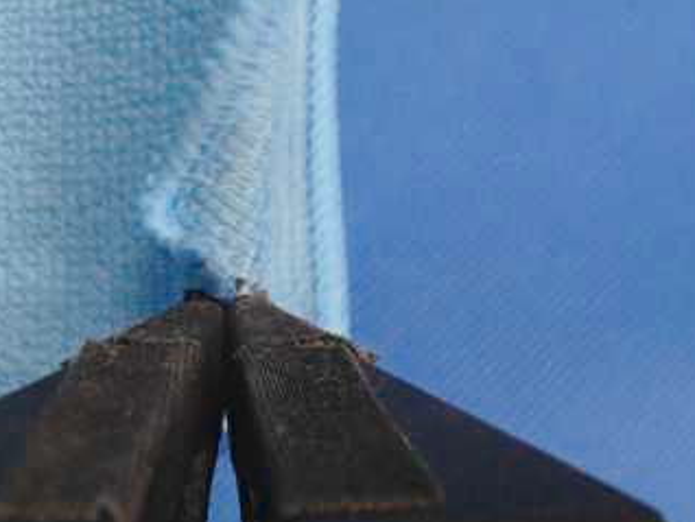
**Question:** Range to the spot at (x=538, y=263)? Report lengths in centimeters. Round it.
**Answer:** 20 cm

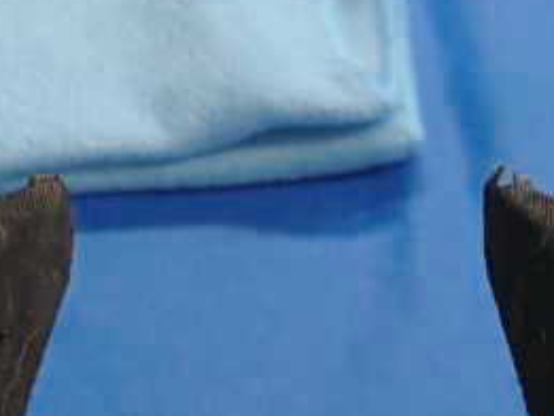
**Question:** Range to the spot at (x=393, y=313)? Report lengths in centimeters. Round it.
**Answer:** 38 cm

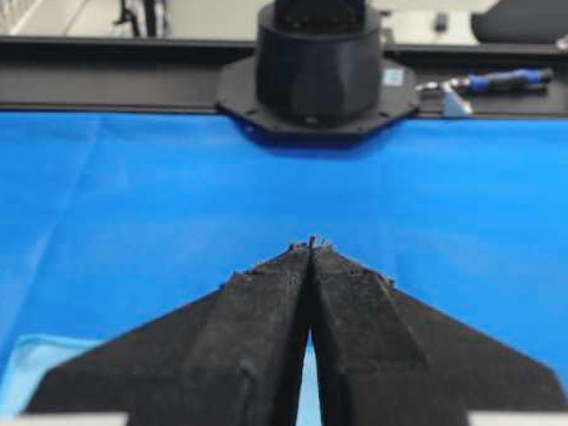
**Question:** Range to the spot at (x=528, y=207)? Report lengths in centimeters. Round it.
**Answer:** 70 cm

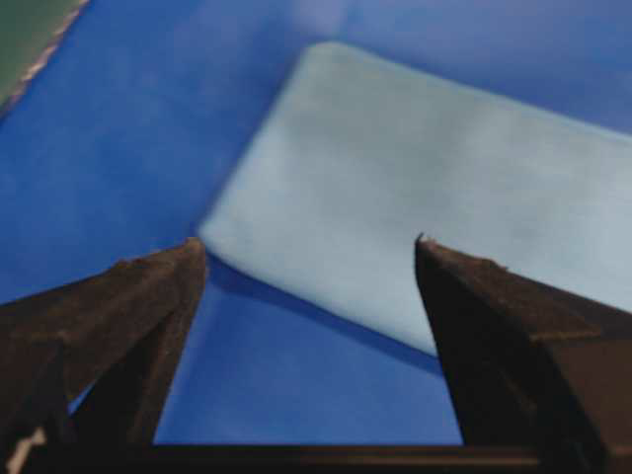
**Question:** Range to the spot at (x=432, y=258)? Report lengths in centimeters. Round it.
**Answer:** 15 cm

